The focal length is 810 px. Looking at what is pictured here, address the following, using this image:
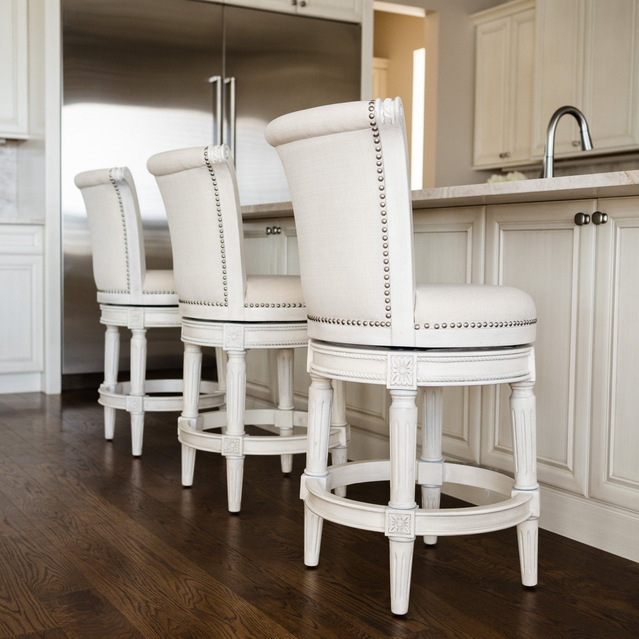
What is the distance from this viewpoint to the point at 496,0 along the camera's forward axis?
557 cm

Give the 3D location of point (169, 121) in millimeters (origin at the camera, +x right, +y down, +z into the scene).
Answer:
(-790, -1044, 4270)

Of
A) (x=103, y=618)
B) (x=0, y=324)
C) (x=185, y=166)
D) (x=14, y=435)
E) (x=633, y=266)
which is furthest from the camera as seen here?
(x=0, y=324)

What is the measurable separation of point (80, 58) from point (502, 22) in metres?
2.65

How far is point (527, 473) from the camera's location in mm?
1641

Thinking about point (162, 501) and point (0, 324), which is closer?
point (162, 501)

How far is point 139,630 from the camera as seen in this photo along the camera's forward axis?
1460 millimetres

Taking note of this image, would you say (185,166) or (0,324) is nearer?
(185,166)

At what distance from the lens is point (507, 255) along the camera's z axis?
2.10 metres

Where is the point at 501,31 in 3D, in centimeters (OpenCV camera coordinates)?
(115, -182, 513)

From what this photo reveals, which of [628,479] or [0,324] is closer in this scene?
[628,479]

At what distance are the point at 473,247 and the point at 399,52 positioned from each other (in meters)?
5.40

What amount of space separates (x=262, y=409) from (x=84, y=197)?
39.7 inches

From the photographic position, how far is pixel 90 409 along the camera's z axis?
3.66m

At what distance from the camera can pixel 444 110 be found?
5.40m

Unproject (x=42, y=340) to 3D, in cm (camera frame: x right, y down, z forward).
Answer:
(-140, 11, 410)

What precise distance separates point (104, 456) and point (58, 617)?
1.30m

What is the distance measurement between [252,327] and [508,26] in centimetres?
369

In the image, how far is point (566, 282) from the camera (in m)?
1.95

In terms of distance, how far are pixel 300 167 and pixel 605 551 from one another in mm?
1145

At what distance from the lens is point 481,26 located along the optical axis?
528 cm

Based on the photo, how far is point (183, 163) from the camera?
2146 millimetres

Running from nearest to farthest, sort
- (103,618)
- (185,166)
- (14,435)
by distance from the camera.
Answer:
(103,618), (185,166), (14,435)
